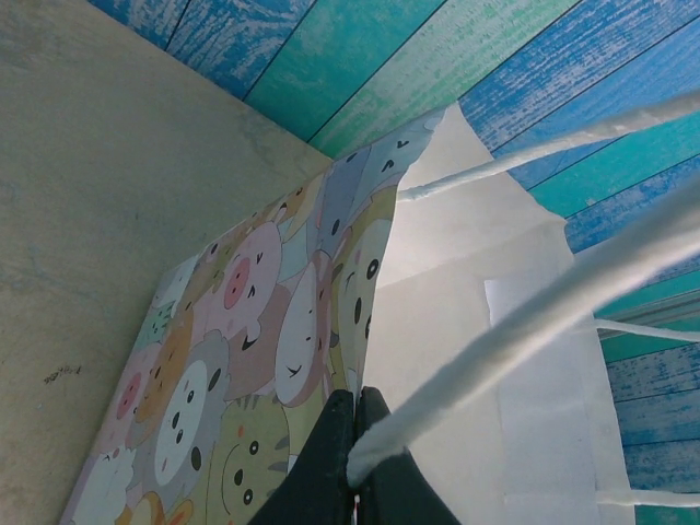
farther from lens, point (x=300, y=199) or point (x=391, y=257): Point (x=391, y=257).
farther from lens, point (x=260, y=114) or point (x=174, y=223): Point (x=260, y=114).
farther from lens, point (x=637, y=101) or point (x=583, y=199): Point (x=583, y=199).
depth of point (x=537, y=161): 565 millimeters.
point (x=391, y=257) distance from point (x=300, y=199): 87 millimeters.
